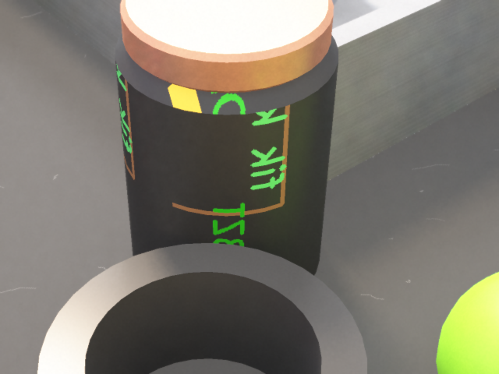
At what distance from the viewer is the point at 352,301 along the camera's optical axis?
1.254 ft

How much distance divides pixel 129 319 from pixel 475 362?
119mm

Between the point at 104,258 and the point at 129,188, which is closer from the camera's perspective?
the point at 129,188

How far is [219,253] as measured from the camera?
0.334 metres

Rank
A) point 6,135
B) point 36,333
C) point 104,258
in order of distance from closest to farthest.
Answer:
1. point 36,333
2. point 104,258
3. point 6,135

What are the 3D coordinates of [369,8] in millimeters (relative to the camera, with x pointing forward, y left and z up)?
(561, -73, 108)

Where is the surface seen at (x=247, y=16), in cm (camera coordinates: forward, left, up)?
(30.9, 0.1, 5.7)

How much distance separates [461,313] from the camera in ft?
1.026

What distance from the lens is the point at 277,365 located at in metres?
0.344

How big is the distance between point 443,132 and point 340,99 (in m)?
0.084

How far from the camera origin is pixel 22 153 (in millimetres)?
452

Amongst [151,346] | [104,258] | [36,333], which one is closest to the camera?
[151,346]

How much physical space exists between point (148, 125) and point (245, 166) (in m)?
0.036

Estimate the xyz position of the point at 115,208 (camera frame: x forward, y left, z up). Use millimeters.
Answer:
(423, 61, -10)

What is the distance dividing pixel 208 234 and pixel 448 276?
11.7 centimetres

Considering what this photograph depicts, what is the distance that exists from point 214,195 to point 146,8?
0.068 m

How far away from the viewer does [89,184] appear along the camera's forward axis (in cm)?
43.6

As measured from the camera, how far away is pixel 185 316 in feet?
1.117

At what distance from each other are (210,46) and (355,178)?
0.166m

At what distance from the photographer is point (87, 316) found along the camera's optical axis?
1.016ft

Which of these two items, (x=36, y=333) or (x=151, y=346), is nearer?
(x=151, y=346)

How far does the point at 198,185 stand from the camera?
32.2cm
